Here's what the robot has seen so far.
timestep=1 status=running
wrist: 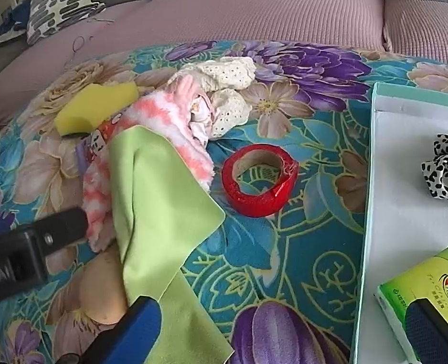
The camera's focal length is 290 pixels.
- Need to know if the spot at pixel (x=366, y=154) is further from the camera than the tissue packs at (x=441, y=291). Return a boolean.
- true
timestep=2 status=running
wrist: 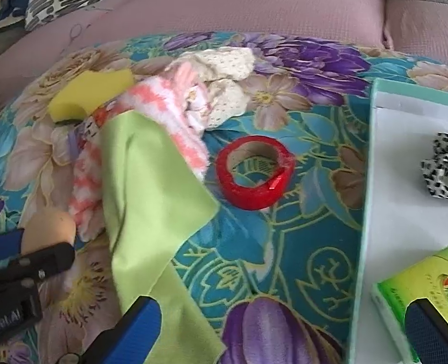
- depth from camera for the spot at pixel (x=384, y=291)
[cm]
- ~11.8 centimetres
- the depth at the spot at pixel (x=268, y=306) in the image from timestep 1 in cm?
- ~15.8 centimetres
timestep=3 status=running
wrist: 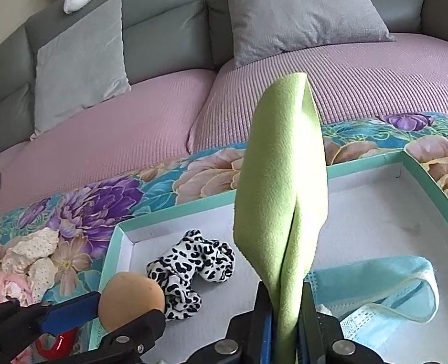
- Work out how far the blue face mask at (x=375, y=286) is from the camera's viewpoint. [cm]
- ~13.7 centimetres
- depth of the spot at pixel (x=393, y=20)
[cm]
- ~72.9 centimetres
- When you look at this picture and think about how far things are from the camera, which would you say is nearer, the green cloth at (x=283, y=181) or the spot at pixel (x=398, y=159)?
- the green cloth at (x=283, y=181)
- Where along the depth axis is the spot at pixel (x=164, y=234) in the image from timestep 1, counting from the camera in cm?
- ~18.3 centimetres
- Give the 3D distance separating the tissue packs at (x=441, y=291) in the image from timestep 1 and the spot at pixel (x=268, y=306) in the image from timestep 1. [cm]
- ~9.8 centimetres
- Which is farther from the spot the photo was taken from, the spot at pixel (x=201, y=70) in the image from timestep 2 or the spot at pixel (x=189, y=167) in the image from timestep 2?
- the spot at pixel (x=201, y=70) in the image from timestep 2
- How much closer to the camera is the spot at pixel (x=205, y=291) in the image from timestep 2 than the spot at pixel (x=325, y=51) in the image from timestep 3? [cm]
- 43.3 centimetres
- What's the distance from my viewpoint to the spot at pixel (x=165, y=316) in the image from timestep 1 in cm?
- ~15.8 centimetres
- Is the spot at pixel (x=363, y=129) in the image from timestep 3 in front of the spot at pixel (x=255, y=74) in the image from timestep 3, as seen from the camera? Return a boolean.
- true
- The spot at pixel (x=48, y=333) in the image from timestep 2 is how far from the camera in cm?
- ~16.3 centimetres
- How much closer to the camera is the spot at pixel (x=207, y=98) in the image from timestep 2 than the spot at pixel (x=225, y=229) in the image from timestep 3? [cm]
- 3.8 centimetres
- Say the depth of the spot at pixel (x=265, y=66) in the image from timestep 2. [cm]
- ~30.3 centimetres
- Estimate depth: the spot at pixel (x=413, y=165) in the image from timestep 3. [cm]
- ~22.2 centimetres
